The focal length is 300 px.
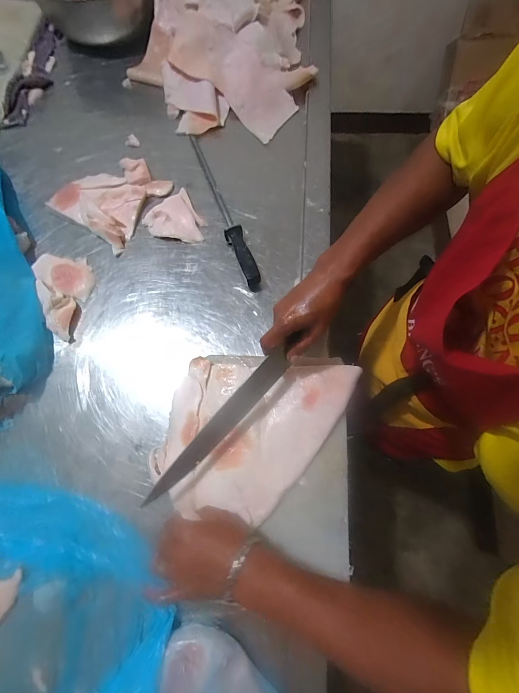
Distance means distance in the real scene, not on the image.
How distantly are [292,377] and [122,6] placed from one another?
93.3 centimetres

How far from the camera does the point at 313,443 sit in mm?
429

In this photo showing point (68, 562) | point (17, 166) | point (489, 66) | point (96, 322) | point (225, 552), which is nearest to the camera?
point (225, 552)

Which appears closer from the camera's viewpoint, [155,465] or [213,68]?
[155,465]

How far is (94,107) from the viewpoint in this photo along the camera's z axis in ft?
2.363

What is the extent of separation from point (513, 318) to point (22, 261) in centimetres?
71.8

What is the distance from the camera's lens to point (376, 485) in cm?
121.3

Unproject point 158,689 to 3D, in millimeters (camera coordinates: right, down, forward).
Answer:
(-117, 398, 338)

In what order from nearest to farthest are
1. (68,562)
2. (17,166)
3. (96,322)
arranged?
(68,562), (96,322), (17,166)

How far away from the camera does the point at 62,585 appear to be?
1.351 feet

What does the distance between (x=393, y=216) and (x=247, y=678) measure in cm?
59.7

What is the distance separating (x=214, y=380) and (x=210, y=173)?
0.453 meters

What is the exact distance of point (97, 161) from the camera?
65.3 cm

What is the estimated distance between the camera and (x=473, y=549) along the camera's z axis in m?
1.016

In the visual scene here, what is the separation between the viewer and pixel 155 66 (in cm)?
73.7

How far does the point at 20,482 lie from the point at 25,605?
16.1 centimetres

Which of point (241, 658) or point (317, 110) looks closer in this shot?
point (241, 658)

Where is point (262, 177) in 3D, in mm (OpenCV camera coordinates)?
(6, -360, 643)

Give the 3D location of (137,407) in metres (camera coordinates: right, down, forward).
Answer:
(-0.201, 0.102, 0.495)

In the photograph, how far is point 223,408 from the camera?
38.8 centimetres

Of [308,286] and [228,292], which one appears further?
[228,292]

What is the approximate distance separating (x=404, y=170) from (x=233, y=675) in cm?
64.9

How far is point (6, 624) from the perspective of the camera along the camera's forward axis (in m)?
0.399
